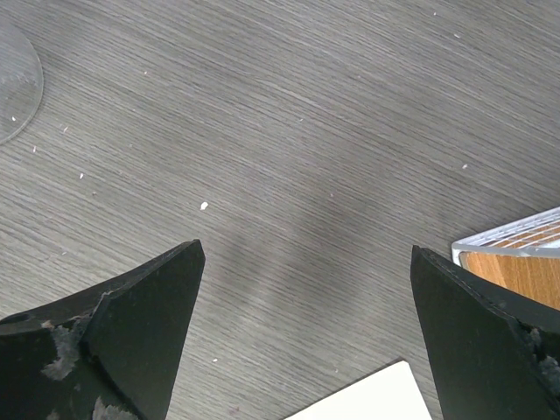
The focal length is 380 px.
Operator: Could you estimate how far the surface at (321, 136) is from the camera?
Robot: Approx. 24.9 centimeters.
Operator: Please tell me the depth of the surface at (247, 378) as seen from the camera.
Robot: Approx. 23.8 centimeters.
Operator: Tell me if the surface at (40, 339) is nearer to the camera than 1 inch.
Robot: Nope.
